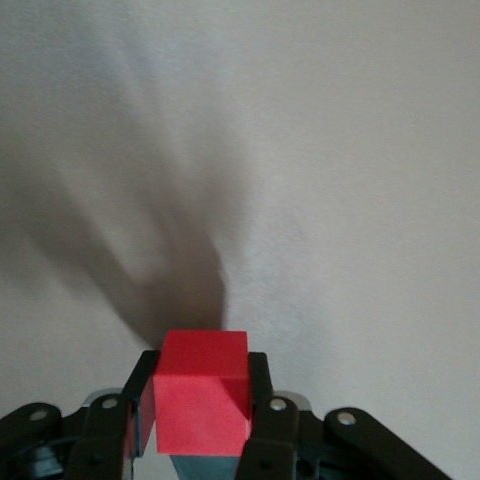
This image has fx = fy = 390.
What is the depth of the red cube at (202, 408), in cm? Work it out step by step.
True span ≈ 4.8 cm
Endpoints: (202, 330), (202, 455)
Span in pixels = 455 - 330 = 125 px
Depth = focal length * true span / span in pixels = 390 * 4.8 / 125 = 15.0 cm
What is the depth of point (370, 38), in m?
0.155
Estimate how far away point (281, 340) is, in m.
0.199
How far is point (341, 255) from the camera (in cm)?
18.8
